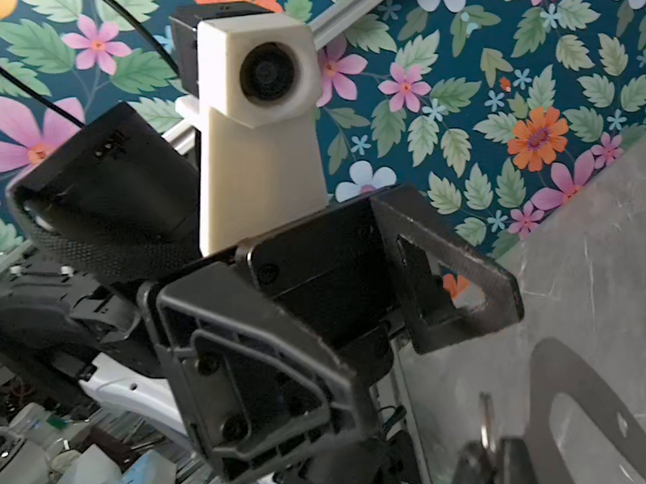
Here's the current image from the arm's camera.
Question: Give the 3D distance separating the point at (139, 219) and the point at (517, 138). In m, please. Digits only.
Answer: 0.613

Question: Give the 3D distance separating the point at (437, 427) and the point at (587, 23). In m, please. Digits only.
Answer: 0.567

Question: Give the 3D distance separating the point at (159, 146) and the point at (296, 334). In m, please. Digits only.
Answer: 0.159

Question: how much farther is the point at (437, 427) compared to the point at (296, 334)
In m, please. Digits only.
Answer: 0.455

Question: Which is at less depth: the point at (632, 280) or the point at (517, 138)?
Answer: point at (632, 280)

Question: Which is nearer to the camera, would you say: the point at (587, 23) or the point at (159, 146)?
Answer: point at (159, 146)

